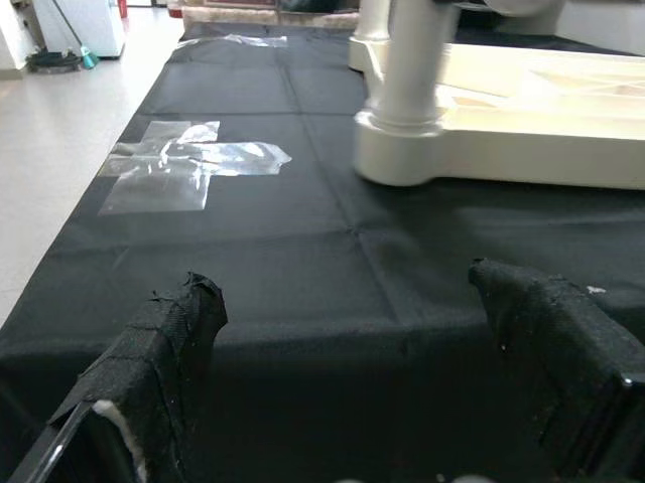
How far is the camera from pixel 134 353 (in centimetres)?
6.7

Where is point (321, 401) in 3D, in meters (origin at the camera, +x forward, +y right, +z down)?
(0.174, -0.002, 0.068)

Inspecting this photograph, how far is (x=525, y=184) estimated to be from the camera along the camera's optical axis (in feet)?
1.05

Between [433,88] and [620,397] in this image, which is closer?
[620,397]

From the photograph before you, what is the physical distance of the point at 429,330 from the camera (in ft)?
0.61

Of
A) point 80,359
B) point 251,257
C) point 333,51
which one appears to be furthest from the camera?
point 333,51

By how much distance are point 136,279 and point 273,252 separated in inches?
2.76

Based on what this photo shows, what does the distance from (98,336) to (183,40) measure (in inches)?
23.77

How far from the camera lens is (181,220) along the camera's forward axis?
242 mm

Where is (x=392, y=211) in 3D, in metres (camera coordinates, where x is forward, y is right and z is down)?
(0.269, 0.044, -0.021)

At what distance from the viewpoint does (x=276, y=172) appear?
300 millimetres

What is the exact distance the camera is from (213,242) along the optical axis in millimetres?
227

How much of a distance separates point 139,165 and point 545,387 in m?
0.29

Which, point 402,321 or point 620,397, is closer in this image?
point 620,397

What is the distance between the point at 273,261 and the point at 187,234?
0.177 ft

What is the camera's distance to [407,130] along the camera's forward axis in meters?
0.27

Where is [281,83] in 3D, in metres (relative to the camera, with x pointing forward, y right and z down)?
(0.492, -0.055, -0.196)

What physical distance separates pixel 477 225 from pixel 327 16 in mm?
836

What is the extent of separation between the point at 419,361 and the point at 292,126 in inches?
10.58

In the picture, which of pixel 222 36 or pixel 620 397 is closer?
pixel 620 397

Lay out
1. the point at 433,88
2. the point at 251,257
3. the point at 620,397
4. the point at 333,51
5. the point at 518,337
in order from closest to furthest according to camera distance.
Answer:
the point at 620,397 < the point at 518,337 < the point at 251,257 < the point at 433,88 < the point at 333,51

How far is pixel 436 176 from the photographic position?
310 millimetres

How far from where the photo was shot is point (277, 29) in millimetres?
788
